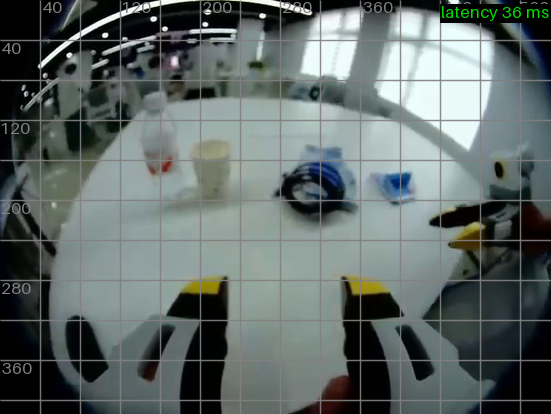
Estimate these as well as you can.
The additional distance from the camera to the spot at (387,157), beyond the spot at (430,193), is 13.2 cm.
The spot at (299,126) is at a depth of 63.6 cm.
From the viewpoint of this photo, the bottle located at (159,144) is 19.5 cm away.
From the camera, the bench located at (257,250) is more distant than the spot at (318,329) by 6.8 cm.
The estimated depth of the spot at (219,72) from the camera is 198.6 cm.
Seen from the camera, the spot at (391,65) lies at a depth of 178.4 cm.
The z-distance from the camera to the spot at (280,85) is 264.7 cm.
